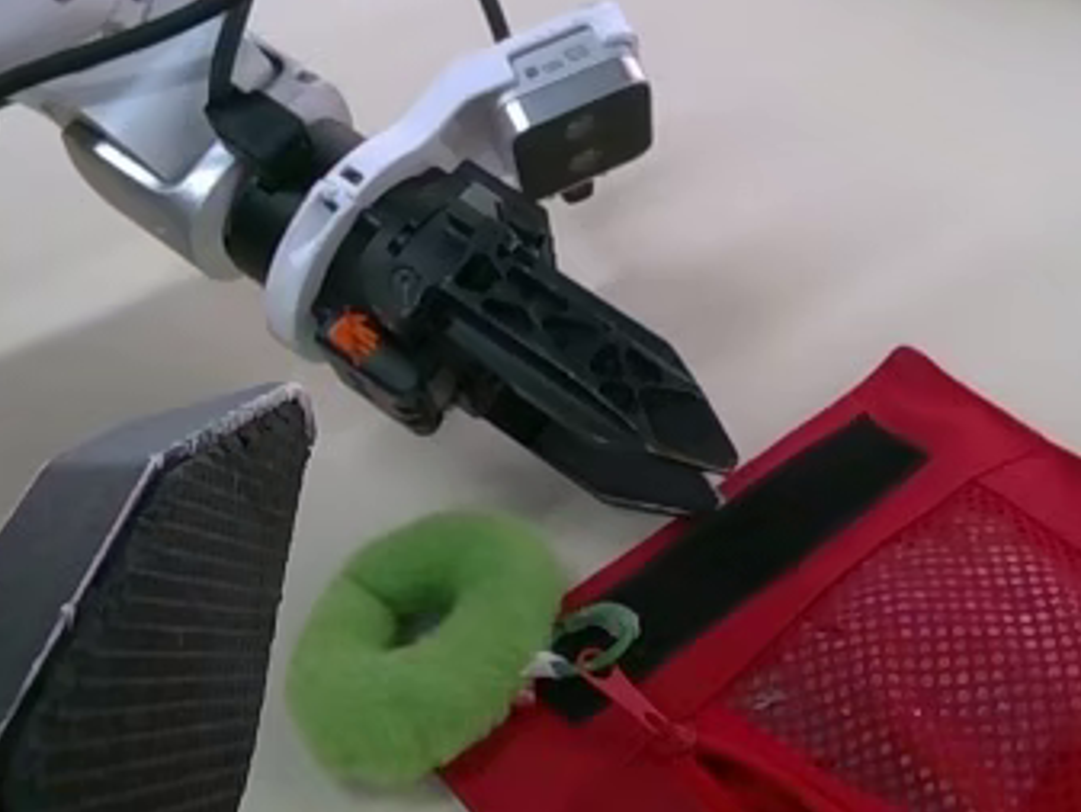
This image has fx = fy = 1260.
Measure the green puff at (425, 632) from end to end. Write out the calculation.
Real size: about 7.1 cm
Opposite edges: (341, 778), (493, 518)
Size in pixels = sqrt((493 - 341)^2 + (778 - 518)^2) = 301 px
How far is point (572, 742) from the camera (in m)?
0.27
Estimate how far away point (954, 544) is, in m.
0.30
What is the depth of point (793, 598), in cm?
29.2
